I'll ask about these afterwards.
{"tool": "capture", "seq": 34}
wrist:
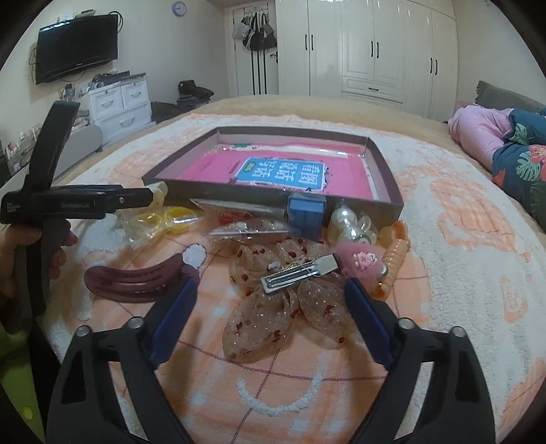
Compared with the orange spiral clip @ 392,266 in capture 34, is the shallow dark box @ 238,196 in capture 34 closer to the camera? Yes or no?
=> no
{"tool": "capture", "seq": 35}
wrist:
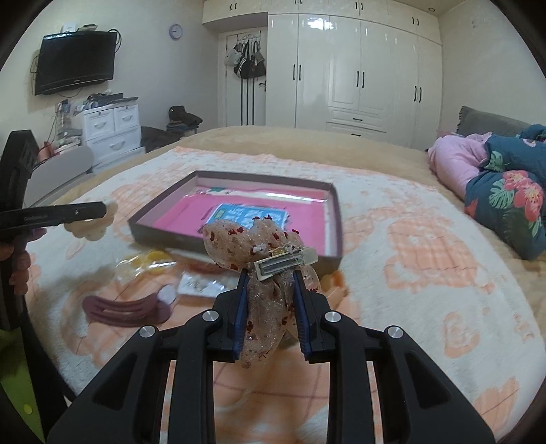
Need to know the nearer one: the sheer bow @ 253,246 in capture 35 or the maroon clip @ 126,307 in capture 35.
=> Comparing the sheer bow @ 253,246 in capture 35 with the maroon clip @ 126,307 in capture 35, the nearer to the camera is the sheer bow.
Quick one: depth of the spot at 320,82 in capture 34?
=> From the lens, the spot at 320,82 in capture 34 is about 2.082 m away.
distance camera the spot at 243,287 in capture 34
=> Along the camera's viewing axis, the spot at 243,287 in capture 34 is 0.141 m out.
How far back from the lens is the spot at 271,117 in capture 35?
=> In camera coordinates, the spot at 271,117 in capture 35 has a depth of 2.500 m.
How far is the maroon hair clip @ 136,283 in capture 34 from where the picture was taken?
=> The maroon hair clip @ 136,283 in capture 34 sits 0.138 m from the camera.
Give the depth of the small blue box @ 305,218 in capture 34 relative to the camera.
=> The small blue box @ 305,218 in capture 34 is at a depth of 0.171 m.
